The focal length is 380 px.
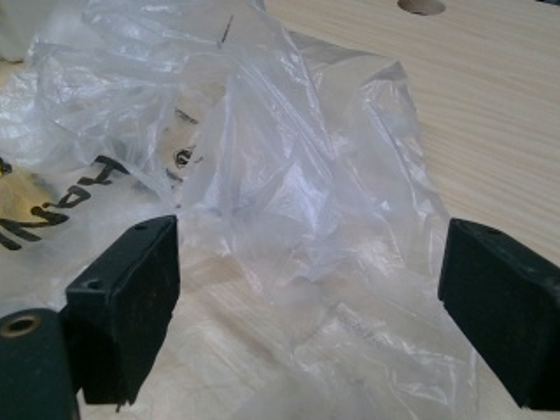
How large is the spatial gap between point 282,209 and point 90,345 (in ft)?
0.40

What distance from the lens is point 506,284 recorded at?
2.99 inches

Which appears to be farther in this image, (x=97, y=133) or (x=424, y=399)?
(x=97, y=133)

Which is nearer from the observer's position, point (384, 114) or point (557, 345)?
point (557, 345)

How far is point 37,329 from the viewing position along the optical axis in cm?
5.9

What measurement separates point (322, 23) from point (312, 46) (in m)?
0.16

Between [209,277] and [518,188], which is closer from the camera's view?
[209,277]

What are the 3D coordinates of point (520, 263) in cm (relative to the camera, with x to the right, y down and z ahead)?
(4.7, 1.0, 7.5)

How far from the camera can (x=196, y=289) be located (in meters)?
0.18

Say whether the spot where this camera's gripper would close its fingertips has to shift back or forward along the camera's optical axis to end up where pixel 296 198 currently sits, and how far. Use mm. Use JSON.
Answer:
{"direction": "forward", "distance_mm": 66}

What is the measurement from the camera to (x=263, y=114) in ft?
0.62

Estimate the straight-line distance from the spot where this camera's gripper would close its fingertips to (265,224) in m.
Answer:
0.06

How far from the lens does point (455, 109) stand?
11.17 inches

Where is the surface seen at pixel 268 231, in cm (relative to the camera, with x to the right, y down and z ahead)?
(-0.5, 1.0, 17.5)

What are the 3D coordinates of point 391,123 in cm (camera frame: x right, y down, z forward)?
(6.1, -4.8, 20.9)

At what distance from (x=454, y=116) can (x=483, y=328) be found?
0.23 m

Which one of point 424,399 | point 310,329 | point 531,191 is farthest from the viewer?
point 531,191

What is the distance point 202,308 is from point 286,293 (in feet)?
0.13

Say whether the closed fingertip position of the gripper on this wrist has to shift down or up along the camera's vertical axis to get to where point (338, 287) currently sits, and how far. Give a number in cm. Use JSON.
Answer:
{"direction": "down", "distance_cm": 2.9}

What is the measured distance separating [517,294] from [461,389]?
8.5cm

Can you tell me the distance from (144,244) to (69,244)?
0.12 metres

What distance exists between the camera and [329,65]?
0.726ft

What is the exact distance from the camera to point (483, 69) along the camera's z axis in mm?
320

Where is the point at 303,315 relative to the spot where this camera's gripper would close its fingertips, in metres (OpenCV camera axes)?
(0.004, 0.041, 0.060)

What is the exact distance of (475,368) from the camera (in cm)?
14.2

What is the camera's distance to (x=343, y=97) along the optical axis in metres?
0.22

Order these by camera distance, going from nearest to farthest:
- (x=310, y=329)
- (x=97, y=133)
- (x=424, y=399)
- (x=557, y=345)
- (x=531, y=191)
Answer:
(x=557, y=345) < (x=424, y=399) < (x=310, y=329) < (x=97, y=133) < (x=531, y=191)
